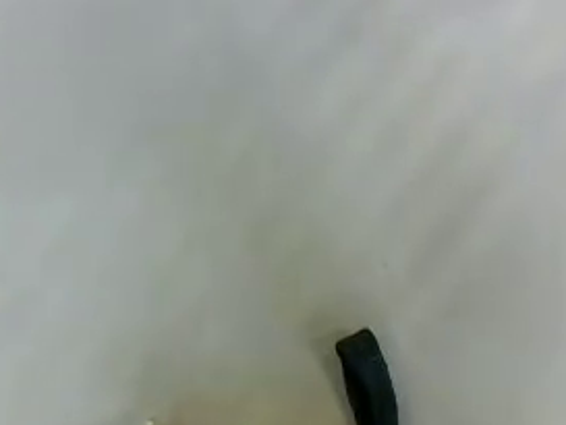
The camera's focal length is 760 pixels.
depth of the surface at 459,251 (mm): 158
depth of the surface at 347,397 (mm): 155
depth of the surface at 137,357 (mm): 153
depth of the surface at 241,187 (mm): 154
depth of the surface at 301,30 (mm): 152
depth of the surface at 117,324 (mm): 153
